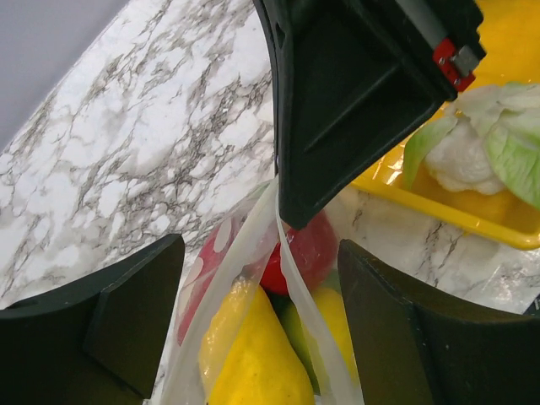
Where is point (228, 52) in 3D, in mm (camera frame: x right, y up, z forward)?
(-63, 220, 471)

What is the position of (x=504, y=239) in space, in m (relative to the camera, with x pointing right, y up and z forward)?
(0.186, -0.026, 0.262)

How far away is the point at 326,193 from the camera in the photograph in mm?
152

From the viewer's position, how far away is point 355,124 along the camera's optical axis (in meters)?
0.140

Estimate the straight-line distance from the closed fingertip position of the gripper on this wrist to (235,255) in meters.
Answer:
0.024

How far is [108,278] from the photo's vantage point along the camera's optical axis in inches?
3.66

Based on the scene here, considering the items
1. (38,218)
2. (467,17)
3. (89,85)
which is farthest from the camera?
(89,85)

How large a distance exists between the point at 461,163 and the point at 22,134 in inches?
25.76

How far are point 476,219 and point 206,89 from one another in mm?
370

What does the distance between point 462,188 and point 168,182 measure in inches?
13.52

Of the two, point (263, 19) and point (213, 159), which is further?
point (213, 159)

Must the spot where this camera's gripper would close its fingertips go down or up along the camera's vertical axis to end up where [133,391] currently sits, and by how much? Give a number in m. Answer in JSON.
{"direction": "down", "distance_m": 0.037}

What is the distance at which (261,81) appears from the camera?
441 mm

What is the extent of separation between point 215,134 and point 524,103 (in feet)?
1.082

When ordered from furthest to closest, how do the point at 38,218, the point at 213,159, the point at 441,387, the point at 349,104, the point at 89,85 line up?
1. the point at 89,85
2. the point at 38,218
3. the point at 213,159
4. the point at 349,104
5. the point at 441,387

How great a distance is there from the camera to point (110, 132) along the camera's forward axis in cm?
49.7

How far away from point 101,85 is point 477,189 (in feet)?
1.796

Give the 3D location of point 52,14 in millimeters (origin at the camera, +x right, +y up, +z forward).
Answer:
(-342, 298, 509)

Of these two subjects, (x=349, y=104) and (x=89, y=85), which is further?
(x=89, y=85)

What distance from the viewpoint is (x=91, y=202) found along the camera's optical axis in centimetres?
47.2

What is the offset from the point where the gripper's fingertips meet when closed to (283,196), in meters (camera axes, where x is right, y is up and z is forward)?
(0.012, 0.023, 0.000)

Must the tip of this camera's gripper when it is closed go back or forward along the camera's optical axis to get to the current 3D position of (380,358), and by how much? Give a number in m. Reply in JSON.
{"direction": "back", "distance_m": 0.058}

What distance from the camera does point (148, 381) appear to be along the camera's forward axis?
0.364 feet

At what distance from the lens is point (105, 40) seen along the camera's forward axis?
558mm

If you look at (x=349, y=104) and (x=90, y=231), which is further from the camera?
(x=90, y=231)

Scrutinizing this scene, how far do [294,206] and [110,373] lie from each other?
0.095m

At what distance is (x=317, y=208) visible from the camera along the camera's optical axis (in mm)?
154
